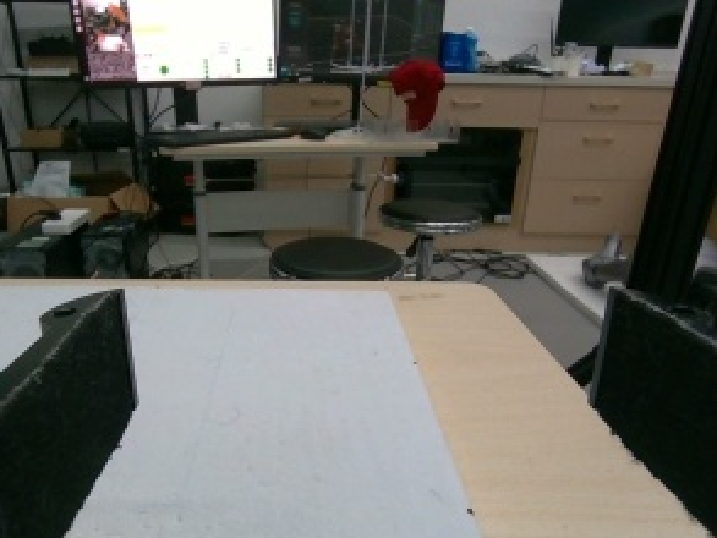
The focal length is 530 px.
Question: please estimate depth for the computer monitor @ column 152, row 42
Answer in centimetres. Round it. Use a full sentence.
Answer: The computer monitor @ column 152, row 42 sits 164 cm from the camera.

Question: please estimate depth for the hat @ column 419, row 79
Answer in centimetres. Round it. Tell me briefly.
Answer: The hat @ column 419, row 79 sits 152 cm from the camera.

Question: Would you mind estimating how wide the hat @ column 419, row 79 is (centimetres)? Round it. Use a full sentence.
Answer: The width across the hat @ column 419, row 79 works out to 12 cm.

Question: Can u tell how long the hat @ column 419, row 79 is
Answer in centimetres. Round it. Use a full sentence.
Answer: From one end to the other, the hat @ column 419, row 79 is roughly 19 cm.

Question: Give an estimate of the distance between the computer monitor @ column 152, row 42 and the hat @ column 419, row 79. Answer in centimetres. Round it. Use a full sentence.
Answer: The hat @ column 419, row 79 lies at a distance from the computer monitor @ column 152, row 42 of about 83 cm.

